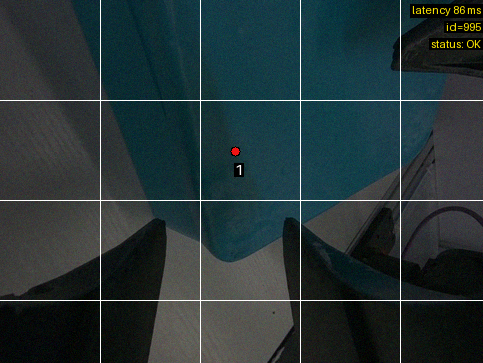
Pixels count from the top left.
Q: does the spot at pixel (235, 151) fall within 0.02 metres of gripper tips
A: No
